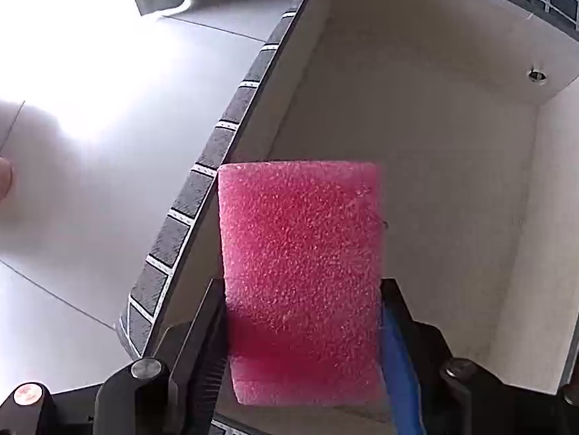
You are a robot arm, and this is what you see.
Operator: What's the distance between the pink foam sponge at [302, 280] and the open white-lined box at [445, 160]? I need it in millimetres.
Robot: Just about 218 mm.
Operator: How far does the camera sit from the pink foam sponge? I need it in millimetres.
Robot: It's about 103 mm away.
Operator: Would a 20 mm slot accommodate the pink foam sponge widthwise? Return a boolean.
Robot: false
